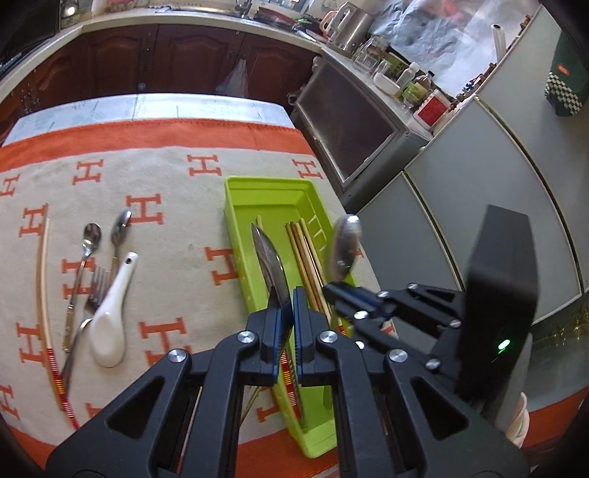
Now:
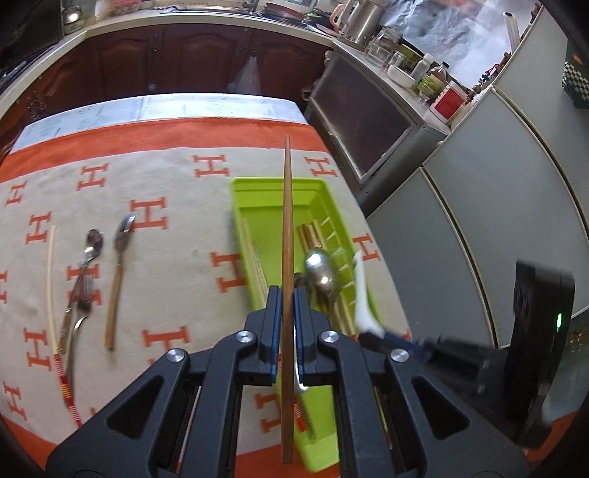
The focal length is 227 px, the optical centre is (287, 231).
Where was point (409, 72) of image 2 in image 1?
[395, 80]
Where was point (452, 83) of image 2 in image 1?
[436, 91]
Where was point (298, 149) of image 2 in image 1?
[286, 152]
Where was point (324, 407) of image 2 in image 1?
[318, 396]
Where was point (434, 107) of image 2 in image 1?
[418, 114]
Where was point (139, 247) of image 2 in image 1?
[135, 241]
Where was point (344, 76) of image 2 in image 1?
[331, 82]
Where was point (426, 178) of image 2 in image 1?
[407, 182]
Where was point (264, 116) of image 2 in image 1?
[254, 120]
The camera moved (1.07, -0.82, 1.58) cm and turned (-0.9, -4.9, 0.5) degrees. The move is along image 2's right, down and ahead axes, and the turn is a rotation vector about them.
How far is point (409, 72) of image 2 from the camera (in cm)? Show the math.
Same point in image 1: (395, 80)
Lens distortion: too large to triangulate
Estimated depth: about 65.7 cm
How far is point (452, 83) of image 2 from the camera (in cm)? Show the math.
Same point in image 1: (436, 91)
Lens distortion: too large to triangulate
Estimated depth: about 49.8 cm
